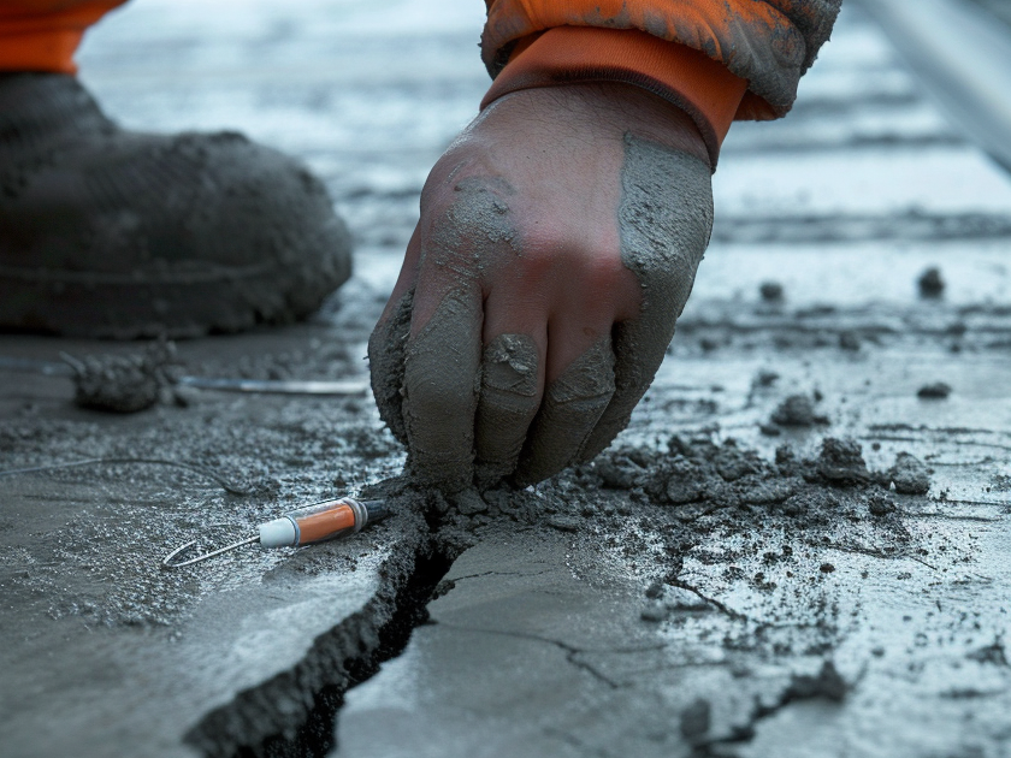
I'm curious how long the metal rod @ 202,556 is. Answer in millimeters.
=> Roughly 33 millimeters.
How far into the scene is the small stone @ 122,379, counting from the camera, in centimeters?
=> That's 78.2 centimeters.
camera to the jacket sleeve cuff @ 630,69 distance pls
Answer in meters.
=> The camera is 0.636 meters from the jacket sleeve cuff @ 630,69.
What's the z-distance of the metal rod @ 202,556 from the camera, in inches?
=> Around 24.7 inches.
